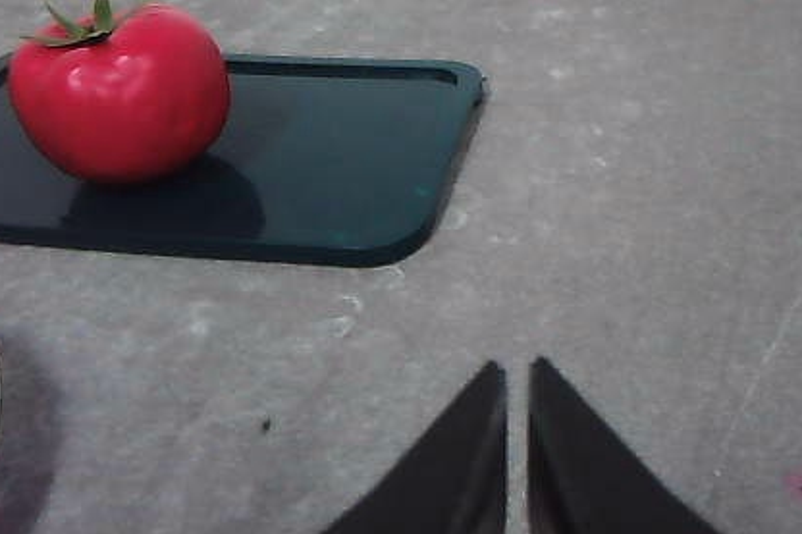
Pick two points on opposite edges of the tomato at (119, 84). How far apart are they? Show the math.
True size ≈ 6.9 cm
Opposite edges: (119, 16), (119, 182)
Apparent size = 182 - 16 = 166 px
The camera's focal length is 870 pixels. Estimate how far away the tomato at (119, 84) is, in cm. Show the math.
Depth = focal length × true size / apparent size = 870 × 6.9 / 166 = 36.2 cm
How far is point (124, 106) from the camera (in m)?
0.342
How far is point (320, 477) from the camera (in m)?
0.253
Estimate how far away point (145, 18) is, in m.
0.360
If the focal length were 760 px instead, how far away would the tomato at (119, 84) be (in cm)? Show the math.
Depth = focal length × true size / apparent size = 760 × 6.9 / 166 = 31.6 cm
